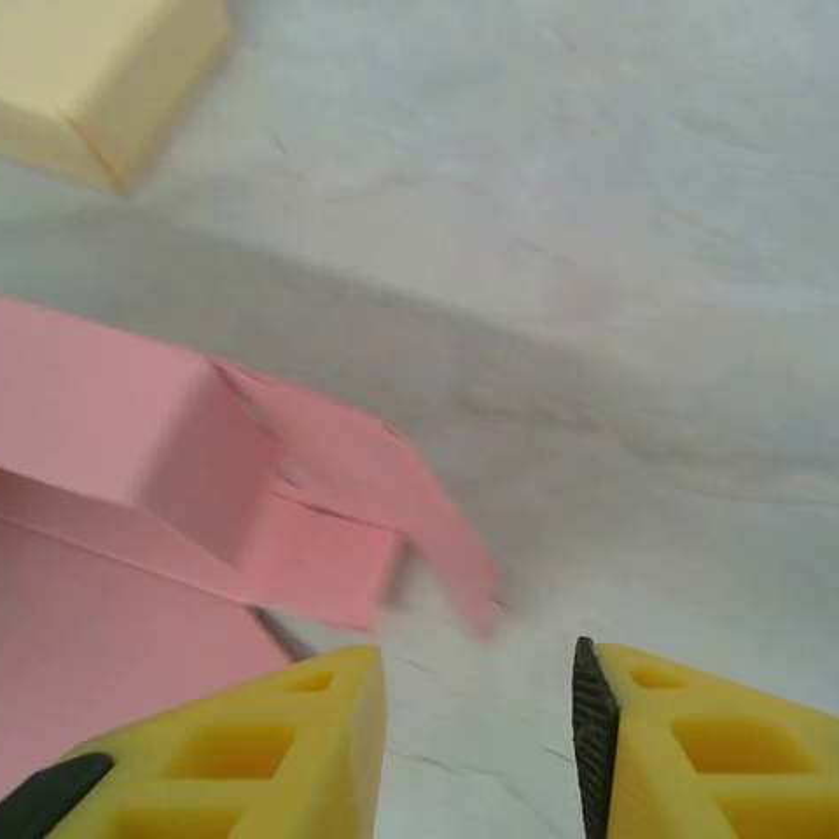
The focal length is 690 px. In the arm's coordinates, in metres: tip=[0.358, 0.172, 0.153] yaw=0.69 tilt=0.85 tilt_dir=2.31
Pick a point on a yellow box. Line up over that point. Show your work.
Yellow box: at (72, 88)
Going straight down, the gripper lands at: (505, 696)
Gap right in the image ≈ -0.170 m
Gap up in the image ≈ 0.230 m
Image right, in the arm's axes = (cos(yaw), sin(yaw)) = (cos(0.69), sin(0.69)) = (0.771, 0.637)
Image up, in the arm's axes = (-sin(yaw), cos(yaw)) = (-0.637, 0.771)
Move = gap right × image right + gap up × image up = -0.170 × (0.771, 0.637) + 0.230 × (-0.637, 0.771) = (-0.278, 0.069) m
New position = tip + move = (0.358, 0.172) + (-0.278, 0.069) = (0.080, 0.241) m
Length of the move = √((-0.278)² + 0.069²) = 0.286 m
Lined up before moving (within 0.02 m)? 0.286 ≥ 0.02, so no
